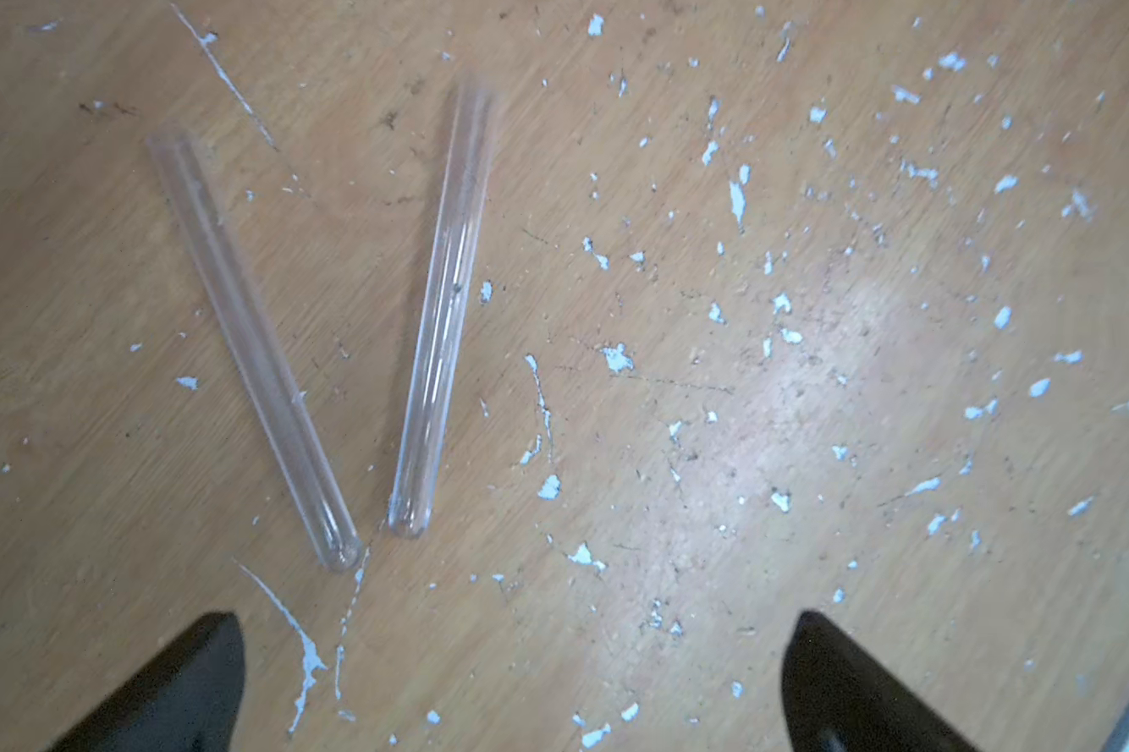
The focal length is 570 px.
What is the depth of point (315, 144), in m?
0.203
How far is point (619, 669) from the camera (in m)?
0.204
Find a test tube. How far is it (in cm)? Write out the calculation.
Pixel: (248, 330)
Opposite edges: (163, 131), (349, 569)
Size in the image = sqrt((349 - 163)^2 + (569 - 131)^2) = 476 px
Actual size: about 15.5 cm
Depth = focal length * actual size / size in the image = 570 * 15.5 / 476 = 18.6 cm
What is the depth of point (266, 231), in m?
0.199
